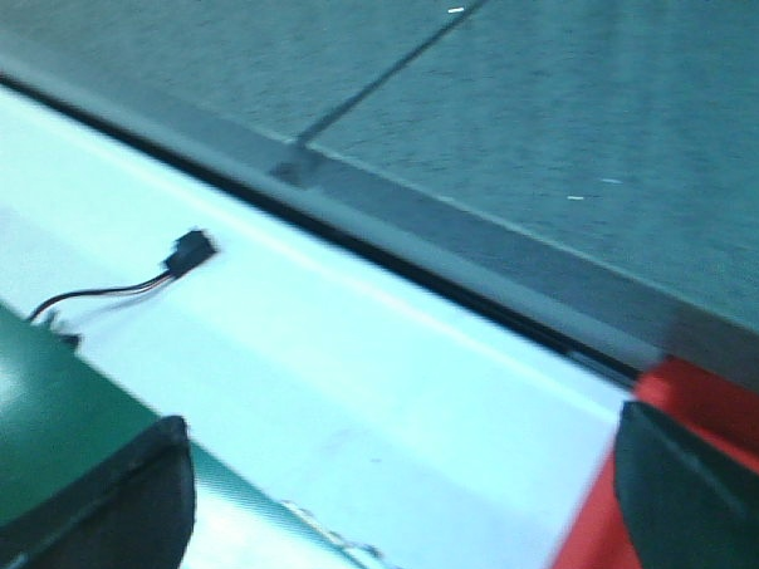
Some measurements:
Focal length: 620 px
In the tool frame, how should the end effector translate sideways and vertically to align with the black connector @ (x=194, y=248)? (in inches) The gripper should go 6 in to the left and 2 in down.
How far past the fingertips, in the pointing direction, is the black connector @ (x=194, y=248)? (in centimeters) Around 32 cm to go.
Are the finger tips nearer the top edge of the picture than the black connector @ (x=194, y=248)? No.
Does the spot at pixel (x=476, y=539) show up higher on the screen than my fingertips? No.
